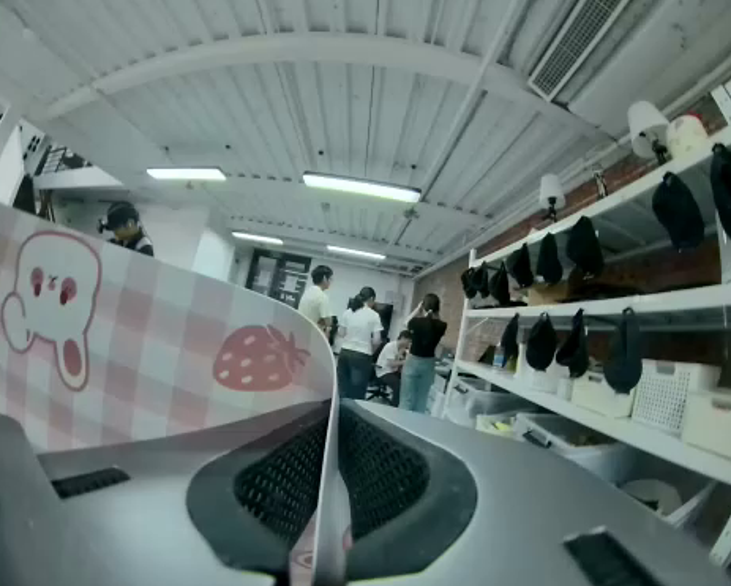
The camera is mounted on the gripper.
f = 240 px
Point [367, 169] appears at a camera distance of 8.3 ft.
Seen from the camera, point [403, 229] lies at a depth of 13.3 ft.
Looking at point [420, 120] and point [316, 70], the one further back is point [420, 120].
Of point [517, 176] and point [553, 368], nearest the camera position is point [553, 368].
The camera sees point [450, 389] at a depth of 6.2 ft.
